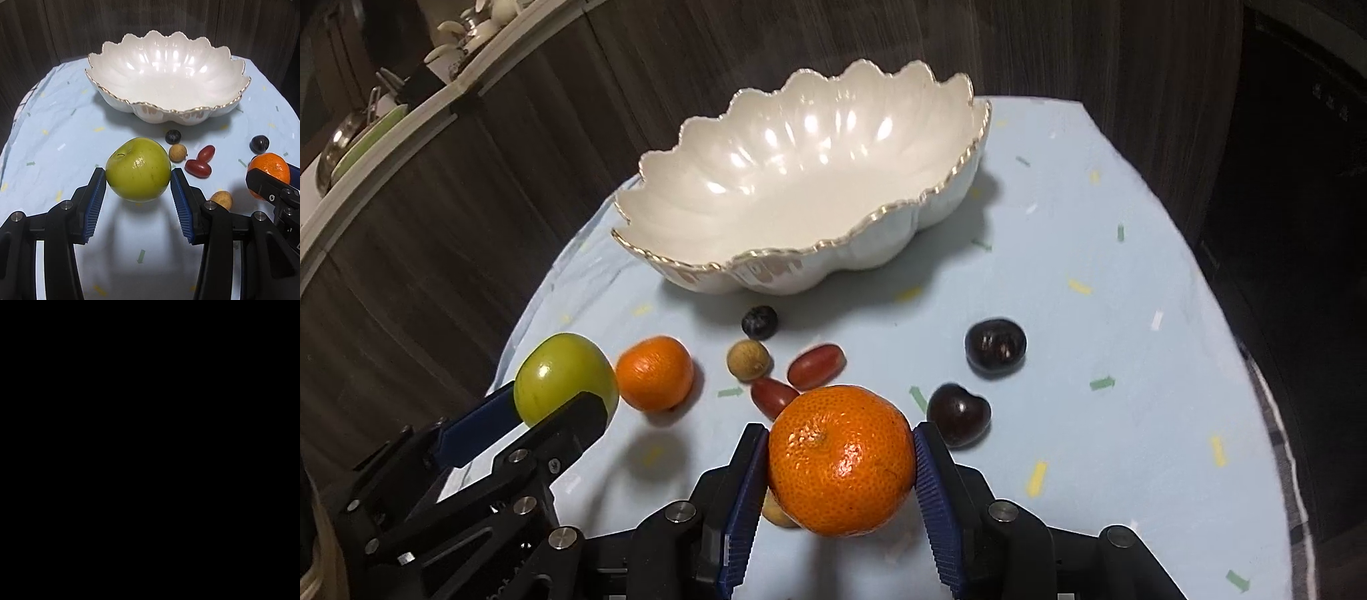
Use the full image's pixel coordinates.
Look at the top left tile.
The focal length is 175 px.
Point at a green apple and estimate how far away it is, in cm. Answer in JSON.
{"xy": [139, 169], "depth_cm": 10.5}
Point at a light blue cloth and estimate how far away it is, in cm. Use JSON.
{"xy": [60, 134], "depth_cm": 25.3}
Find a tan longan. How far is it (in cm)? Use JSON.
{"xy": [177, 153], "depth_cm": 20.8}
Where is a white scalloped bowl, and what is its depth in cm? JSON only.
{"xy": [168, 111], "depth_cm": 19.9}
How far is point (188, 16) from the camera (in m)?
0.48
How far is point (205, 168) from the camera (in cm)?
19.2
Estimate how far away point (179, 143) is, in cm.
23.7
